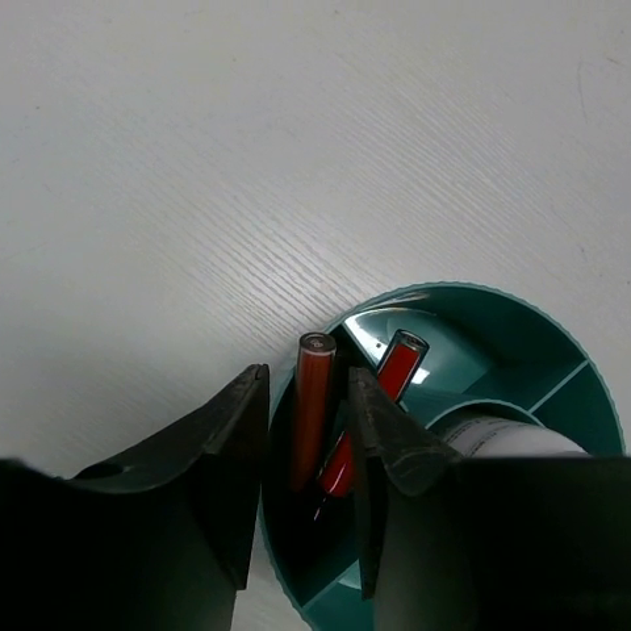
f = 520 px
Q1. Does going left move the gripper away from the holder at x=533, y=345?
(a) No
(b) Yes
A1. (b)

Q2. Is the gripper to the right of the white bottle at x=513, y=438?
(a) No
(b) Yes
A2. (a)

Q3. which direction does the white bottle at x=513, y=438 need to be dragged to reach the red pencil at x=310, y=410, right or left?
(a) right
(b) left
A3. (b)

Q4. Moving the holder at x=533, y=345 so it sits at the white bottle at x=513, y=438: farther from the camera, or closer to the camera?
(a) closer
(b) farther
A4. (a)

